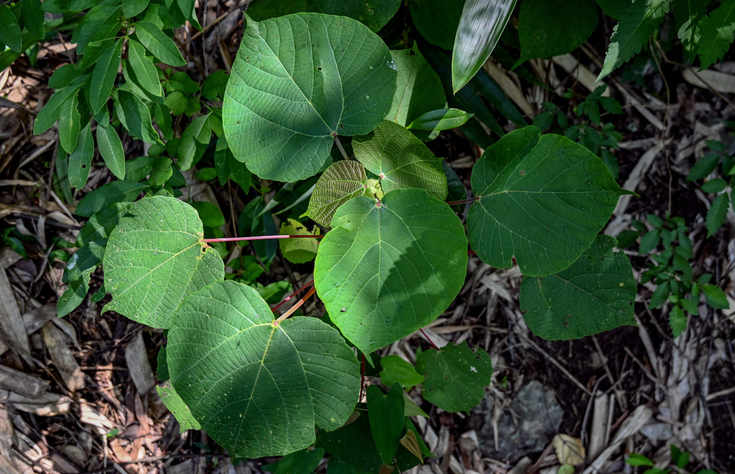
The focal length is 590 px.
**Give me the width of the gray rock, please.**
About 11.0 cm, judging by the image.

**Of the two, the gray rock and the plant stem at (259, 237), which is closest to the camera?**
It's the plant stem.

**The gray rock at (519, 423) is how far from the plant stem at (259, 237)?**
About 45.1 cm, straight-line.

